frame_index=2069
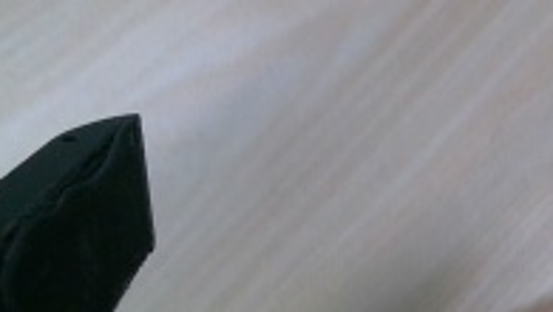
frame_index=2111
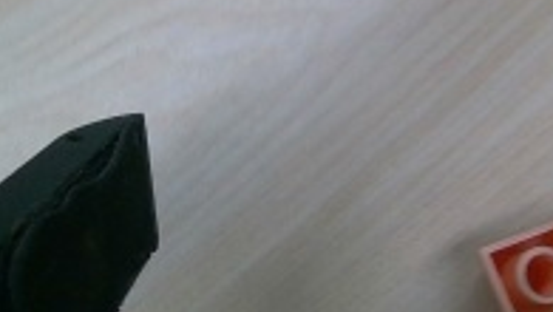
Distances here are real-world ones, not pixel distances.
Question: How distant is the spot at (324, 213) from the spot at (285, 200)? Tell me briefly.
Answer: 0.009 m

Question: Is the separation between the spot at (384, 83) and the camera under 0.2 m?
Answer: Yes

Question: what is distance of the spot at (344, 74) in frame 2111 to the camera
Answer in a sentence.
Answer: It's about 0.137 m away.

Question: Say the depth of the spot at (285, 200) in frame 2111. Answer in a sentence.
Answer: The depth is 0.133 m.

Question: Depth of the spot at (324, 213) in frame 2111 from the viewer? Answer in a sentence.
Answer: The camera is 0.131 m from the spot at (324, 213) in frame 2111.

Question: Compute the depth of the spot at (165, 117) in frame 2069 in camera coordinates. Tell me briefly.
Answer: Roughly 0.190 m from the viewpoint.

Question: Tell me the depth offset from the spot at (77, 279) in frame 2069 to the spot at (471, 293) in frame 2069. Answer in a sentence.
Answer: It's 0.089 m deeper.

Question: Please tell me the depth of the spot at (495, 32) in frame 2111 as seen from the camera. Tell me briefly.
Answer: About 0.134 m from the camera.

